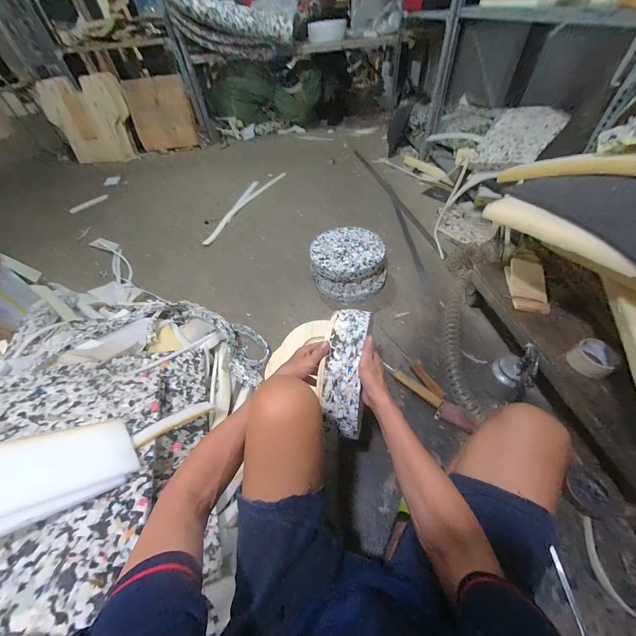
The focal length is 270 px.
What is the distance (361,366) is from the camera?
504mm

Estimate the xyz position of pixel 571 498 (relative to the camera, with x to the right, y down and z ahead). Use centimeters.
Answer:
(61.7, 44.0, 65.1)

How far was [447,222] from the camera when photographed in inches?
56.38

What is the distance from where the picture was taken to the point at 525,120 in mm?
1320

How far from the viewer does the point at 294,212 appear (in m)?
1.681

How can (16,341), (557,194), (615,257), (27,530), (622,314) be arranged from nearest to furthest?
1. (27,530)
2. (615,257)
3. (622,314)
4. (557,194)
5. (16,341)

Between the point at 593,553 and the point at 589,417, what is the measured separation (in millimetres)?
292

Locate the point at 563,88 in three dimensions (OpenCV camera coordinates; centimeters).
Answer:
(128.1, -119.7, 139.1)

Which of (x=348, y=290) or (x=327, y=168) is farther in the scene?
(x=327, y=168)

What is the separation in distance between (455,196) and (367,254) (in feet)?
2.540

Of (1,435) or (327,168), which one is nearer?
(1,435)

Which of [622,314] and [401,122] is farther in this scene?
[401,122]

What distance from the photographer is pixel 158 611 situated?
22.3 centimetres

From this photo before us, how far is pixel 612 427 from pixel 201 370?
107.4cm

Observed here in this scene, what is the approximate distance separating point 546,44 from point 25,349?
2758 mm

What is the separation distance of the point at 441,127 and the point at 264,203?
1.356 meters

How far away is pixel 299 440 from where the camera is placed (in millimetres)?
342

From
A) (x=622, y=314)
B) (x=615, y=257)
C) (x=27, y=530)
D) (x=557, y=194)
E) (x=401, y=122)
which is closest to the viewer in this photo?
(x=27, y=530)

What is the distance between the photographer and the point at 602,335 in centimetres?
71.7

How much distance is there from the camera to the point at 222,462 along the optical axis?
37.6 cm

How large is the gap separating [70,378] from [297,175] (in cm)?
191.1

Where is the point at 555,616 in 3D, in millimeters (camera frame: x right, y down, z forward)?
(487, 612, 547)

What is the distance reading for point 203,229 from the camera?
5.349ft
